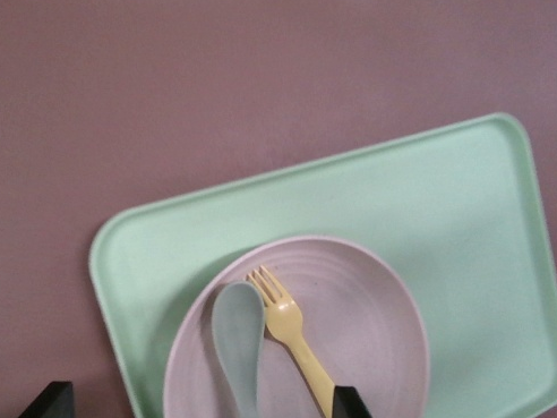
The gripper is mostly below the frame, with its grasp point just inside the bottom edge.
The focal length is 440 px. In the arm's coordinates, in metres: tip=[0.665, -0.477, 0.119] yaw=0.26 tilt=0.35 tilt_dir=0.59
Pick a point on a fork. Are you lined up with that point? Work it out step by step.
Fork: pixel (284, 317)
Spot straight below the gripper: (154, 349)
Error right in the image ≈ 0.080 m
Error up in the image ≈ 0.018 m
Image right, in the arm's axes = (cos(yaw), sin(yaw)) = (cos(0.26), sin(0.26)) = (0.966, 0.257)
Image up, in the arm's axes = (-sin(yaw), cos(yaw)) = (-0.257, 0.966)
Move = error right * image right + error up * image up = 0.080 * (0.966, 0.257) + 0.018 * (-0.257, 0.966) = (0.073, 0.038) m
Target = tip + move = (0.665, -0.477) + (0.073, 0.038) = (0.738, -0.439) m
Length of the move = sqrt(0.073^2 + 0.038^2) = 0.082 m
Lined up (within 0.02 m)? 0.082 >= 0.02, so no
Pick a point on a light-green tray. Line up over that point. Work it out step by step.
Light-green tray: pixel (443, 202)
Spot straight below the gripper: (154, 349)
Error right in the image ≈ 0.231 m
Error up in the image ≈ 0.098 m
Image right, in the arm's axes = (cos(yaw), sin(yaw)) = (cos(0.26), sin(0.26)) = (0.966, 0.257)
Image up, in the arm's axes = (-sin(yaw), cos(yaw)) = (-0.257, 0.966)
Move = error right * image right + error up * image up = 0.231 * (0.966, 0.257) + 0.098 * (-0.257, 0.966) = (0.198, 0.154) m
Target = tip + move = (0.665, -0.477) + (0.198, 0.154) = (0.863, -0.323) m
Length of the move = sqrt(0.198^2 + 0.154^2) = 0.251 m
Lined up to begin with (within 0.02 m)? 0.251 >= 0.02, so no
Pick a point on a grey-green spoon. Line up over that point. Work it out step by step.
Grey-green spoon: pixel (239, 312)
Spot straight below the gripper: (154, 349)
Error right in the image ≈ 0.048 m
Error up in the image ≈ 0.024 m
Image right, in the arm's axes = (cos(yaw), sin(yaw)) = (cos(0.26), sin(0.26)) = (0.966, 0.257)
Image up, in the arm's axes = (-sin(yaw), cos(yaw)) = (-0.257, 0.966)
Move = error right * image right + error up * image up = 0.048 * (0.966, 0.257) + 0.024 * (-0.257, 0.966) = (0.040, 0.036) m
Target = tip + move = (0.665, -0.477) + (0.040, 0.036) = (0.705, -0.441) m
Length of the move = sqrt(0.040^2 + 0.036^2) = 0.054 m
Lined up to begin with (within 0.02 m)? 0.054 >= 0.02, so no
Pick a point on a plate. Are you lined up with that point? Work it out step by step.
Plate: pixel (361, 321)
Spot straight below the gripper: (154, 349)
Error right in the image ≈ 0.144 m
Error up in the image ≈ 0.010 m
Image right, in the arm's axes = (cos(yaw), sin(yaw)) = (cos(0.26), sin(0.26)) = (0.966, 0.257)
Image up, in the arm's axes = (-sin(yaw), cos(yaw)) = (-0.257, 0.966)
Move = error right * image right + error up * image up = 0.144 * (0.966, 0.257) + 0.010 * (-0.257, 0.966) = (0.137, 0.047) m
Target = tip + move = (0.665, -0.477) + (0.137, 0.047) = (0.802, -0.430) m
Length of the move = sqrt(0.137^2 + 0.047^2) = 0.145 m
Lined up (within 0.02 m)? 0.145 >= 0.02, so no
